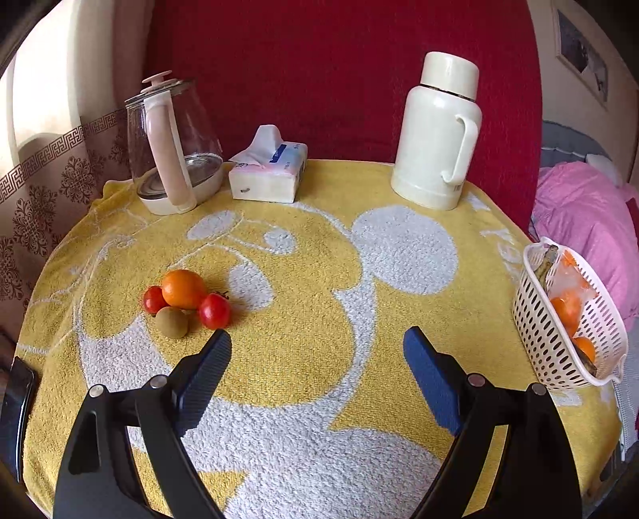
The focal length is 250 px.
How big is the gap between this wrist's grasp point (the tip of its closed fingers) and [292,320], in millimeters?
71

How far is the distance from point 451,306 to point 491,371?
0.249ft

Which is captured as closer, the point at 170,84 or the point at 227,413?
the point at 227,413

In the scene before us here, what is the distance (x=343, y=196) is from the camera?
348mm

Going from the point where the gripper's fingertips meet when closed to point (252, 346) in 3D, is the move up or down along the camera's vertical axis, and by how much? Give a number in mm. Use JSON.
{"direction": "down", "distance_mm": 30}

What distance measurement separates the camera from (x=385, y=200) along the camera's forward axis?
34.6 centimetres

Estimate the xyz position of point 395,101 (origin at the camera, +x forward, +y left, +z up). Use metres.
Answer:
(0.682, -0.268, 0.556)

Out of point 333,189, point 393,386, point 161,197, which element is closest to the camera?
point 393,386

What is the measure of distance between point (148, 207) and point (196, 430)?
0.321 meters

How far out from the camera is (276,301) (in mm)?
212

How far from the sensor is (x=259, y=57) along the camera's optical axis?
0.592m

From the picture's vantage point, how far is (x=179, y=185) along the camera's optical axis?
0.243 m

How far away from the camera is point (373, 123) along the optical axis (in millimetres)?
725

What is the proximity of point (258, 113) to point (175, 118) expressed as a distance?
586 millimetres

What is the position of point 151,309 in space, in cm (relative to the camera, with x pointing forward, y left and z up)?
(17.6, 14.3, -4.0)

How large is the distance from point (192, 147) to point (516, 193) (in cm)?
119.7

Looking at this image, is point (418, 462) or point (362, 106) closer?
point (418, 462)

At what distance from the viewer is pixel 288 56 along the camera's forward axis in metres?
0.597

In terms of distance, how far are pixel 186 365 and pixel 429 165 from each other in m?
0.360

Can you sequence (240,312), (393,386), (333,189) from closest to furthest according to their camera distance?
(393,386) < (240,312) < (333,189)

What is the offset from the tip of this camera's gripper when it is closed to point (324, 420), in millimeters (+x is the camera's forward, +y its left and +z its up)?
(10, -5, -70)

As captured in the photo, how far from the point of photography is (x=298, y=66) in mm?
620

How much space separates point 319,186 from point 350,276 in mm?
186

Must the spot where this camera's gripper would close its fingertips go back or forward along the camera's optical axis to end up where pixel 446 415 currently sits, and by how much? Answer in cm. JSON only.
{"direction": "back", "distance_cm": 6.9}

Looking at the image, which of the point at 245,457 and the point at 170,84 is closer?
the point at 245,457

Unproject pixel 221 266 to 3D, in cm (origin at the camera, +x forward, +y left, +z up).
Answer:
(23.1, 9.4, -0.4)

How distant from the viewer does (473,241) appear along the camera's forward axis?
0.284m
